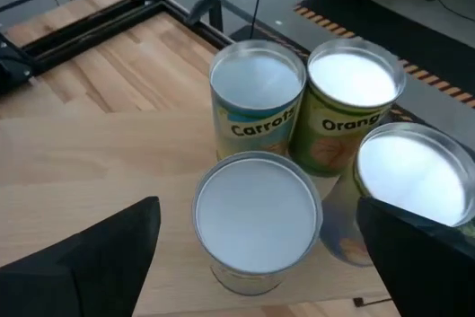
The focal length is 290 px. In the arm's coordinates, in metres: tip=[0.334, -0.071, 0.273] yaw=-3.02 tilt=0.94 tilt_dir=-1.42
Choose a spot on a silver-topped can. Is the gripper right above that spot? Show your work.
Silver-topped can: pixel (257, 69)
Going straight down, the gripper lands at: (259, 244)
Gap right in the image ≈ 0.002 m
Gap up in the image ≈ 0.125 m
Image right, in the arm's axes = (cos(yaw), sin(yaw)) = (cos(-3.02), sin(-3.02)) = (-0.993, -0.121)
Image up, in the arm's axes = (-sin(yaw), cos(yaw)) = (0.121, -0.993)
Move = gap right × image right + gap up × image up = 0.002 × (-0.993, -0.121) + 0.125 × (0.121, -0.993) = (0.013, -0.124) m
Goal = tip + move = (0.334, -0.071) + (0.013, -0.124) = (0.347, -0.195) m
Distance to move = √(0.013² + (-0.124)²) = 0.125 m
Lined up (within 0.02 m)? 0.125 ≥ 0.02, so no
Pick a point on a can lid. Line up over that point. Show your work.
Can lid: pixel (420, 174)
Going straight down, the gripper lands at: (259, 244)
Gap right in the image ≈ 0.097 m
Gap up in the image ≈ 0.042 m
Image right, in the arm's axes = (cos(yaw), sin(yaw)) = (cos(-3.02), sin(-3.02)) = (-0.993, -0.121)
Image up, in the arm's axes = (-sin(yaw), cos(yaw)) = (0.121, -0.993)
Move = gap right × image right + gap up × image up = 0.097 × (-0.993, -0.121) + 0.042 × (0.121, -0.993) = (-0.091, -0.053) m
Goal = tip + move = (0.334, -0.071) + (-0.091, -0.053) = (0.243, -0.124) m
Distance to move = √((-0.091)² + (-0.053)²) = 0.105 m
Already lined up (within 0.02 m)? 0.105 ≥ 0.02, so no
